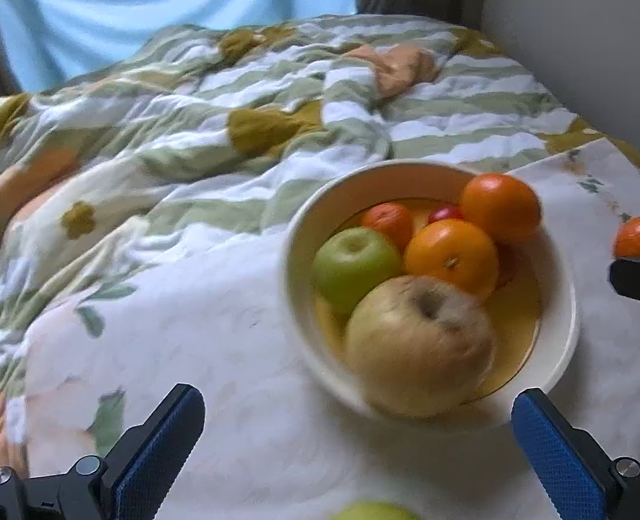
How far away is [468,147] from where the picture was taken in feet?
1.86

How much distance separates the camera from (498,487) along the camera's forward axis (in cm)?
16.7

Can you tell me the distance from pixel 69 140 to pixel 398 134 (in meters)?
0.66

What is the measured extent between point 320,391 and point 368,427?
36mm

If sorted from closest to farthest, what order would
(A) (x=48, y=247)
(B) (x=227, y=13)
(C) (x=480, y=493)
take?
(C) (x=480, y=493) → (A) (x=48, y=247) → (B) (x=227, y=13)

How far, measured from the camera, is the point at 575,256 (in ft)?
0.83

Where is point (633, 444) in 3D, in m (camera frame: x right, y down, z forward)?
(0.221, 0.131, 0.163)

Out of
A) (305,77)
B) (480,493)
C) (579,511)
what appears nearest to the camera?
(579,511)

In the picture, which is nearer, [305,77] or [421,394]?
[421,394]

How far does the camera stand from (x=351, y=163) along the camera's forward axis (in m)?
0.50

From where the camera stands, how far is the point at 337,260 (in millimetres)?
202

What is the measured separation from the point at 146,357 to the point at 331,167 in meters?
0.36

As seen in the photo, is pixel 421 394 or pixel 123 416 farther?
pixel 123 416

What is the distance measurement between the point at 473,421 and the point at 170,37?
1163 millimetres

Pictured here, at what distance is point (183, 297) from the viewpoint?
25.3 cm

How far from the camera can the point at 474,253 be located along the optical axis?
193 millimetres

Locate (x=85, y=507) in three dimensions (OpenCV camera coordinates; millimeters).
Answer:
(-50, 48, 50)

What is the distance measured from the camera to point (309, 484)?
18.0 cm

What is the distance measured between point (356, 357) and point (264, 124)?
0.52 m

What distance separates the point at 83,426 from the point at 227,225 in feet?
1.17

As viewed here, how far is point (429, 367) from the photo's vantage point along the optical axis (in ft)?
0.46

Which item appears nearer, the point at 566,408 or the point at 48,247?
the point at 566,408

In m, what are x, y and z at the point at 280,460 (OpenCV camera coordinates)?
(-0.026, 0.115, 0.188)
